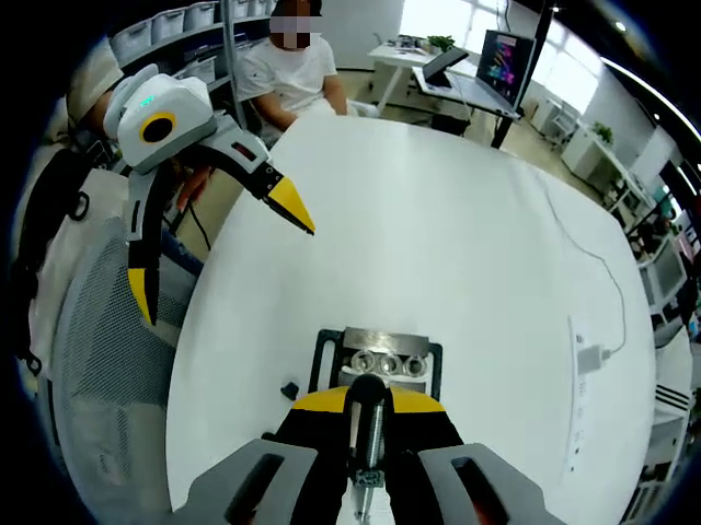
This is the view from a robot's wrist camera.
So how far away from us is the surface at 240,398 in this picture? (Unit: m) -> About 0.20 metres from the camera.
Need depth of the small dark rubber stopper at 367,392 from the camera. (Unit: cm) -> Its depth is about 12 centimetres.
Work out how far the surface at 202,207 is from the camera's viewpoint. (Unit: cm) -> Close to 126 centimetres.
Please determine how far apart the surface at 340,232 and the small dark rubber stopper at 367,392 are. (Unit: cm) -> Around 23 centimetres, point to point.
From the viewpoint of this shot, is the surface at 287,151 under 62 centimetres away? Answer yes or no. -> Yes.
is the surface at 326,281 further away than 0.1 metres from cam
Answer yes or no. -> Yes.
